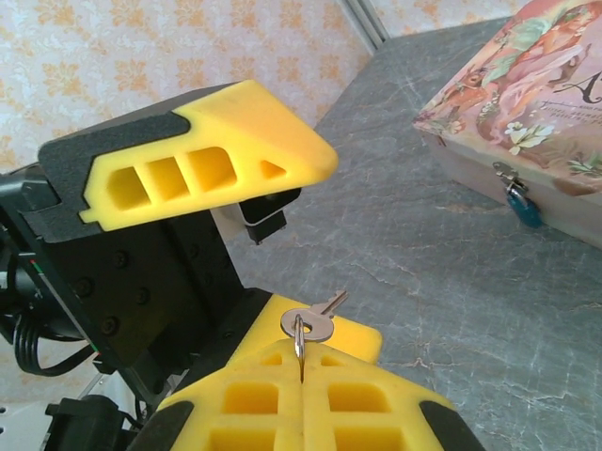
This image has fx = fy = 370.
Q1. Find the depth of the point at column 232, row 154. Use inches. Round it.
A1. Around 3 in

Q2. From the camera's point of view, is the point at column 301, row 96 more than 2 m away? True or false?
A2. False

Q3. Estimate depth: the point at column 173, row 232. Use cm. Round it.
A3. Around 14 cm

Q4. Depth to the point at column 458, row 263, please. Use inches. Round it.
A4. Around 14 in

